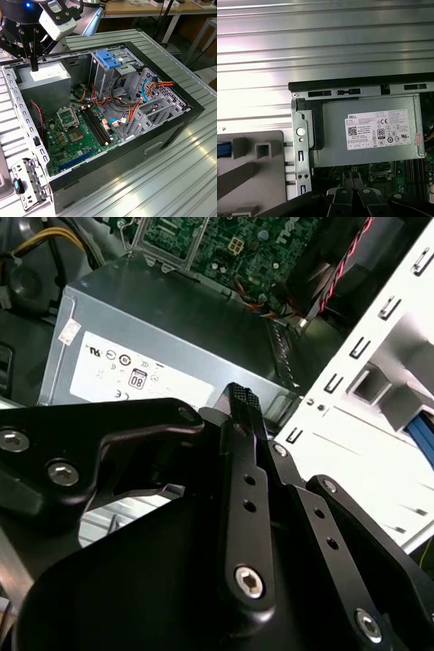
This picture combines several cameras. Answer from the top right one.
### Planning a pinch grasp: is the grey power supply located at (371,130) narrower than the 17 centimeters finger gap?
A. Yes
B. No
A.

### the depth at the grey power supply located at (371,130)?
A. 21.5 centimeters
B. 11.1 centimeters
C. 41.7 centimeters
A.

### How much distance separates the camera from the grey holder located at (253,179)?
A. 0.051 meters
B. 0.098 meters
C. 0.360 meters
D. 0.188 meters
C.

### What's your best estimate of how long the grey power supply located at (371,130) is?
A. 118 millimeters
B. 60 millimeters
A.

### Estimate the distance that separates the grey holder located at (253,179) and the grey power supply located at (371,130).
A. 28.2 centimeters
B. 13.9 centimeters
A.

